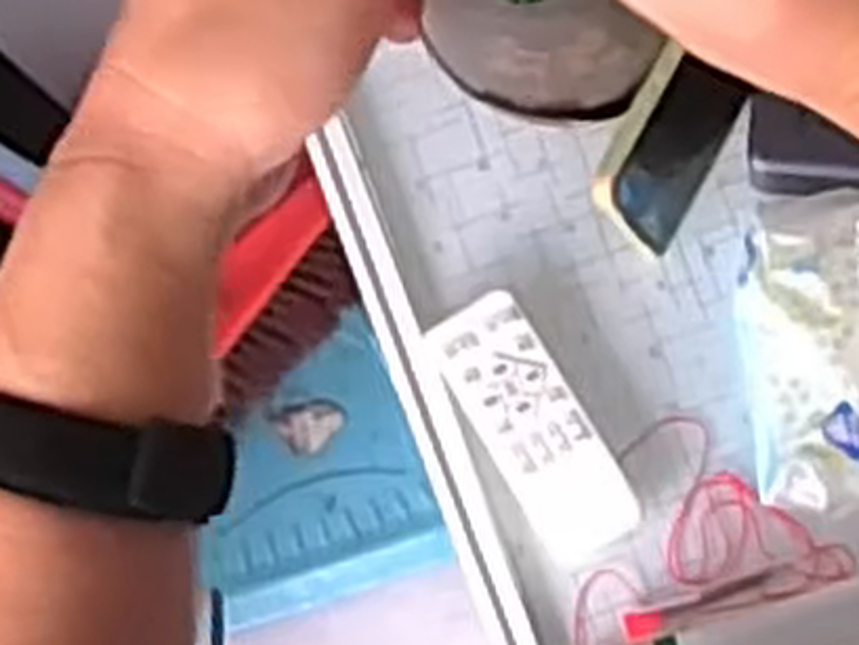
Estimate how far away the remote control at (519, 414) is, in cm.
71.7
